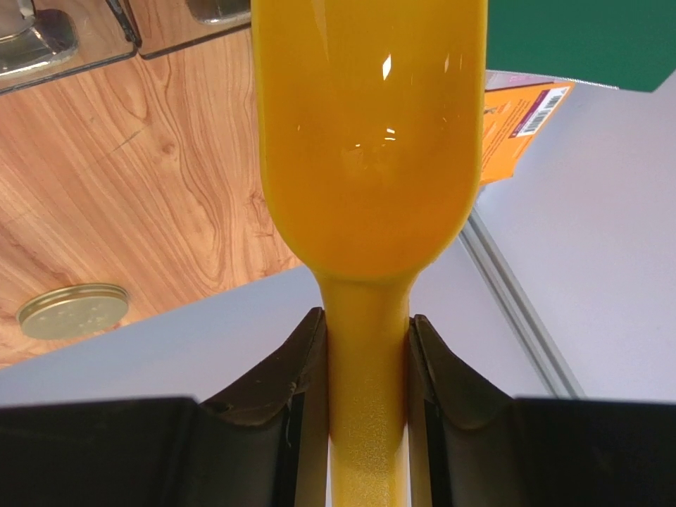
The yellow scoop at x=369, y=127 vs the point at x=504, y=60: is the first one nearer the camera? yes
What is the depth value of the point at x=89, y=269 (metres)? The point at x=89, y=269 sits about 0.383 metres away.
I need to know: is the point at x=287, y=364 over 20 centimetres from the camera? no
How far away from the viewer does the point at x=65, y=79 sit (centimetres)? Looks like 22.7 centimetres.
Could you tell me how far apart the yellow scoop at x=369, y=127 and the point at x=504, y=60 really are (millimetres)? 223 millimetres
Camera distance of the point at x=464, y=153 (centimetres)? It's roughly 10.1 centimetres from the lens.
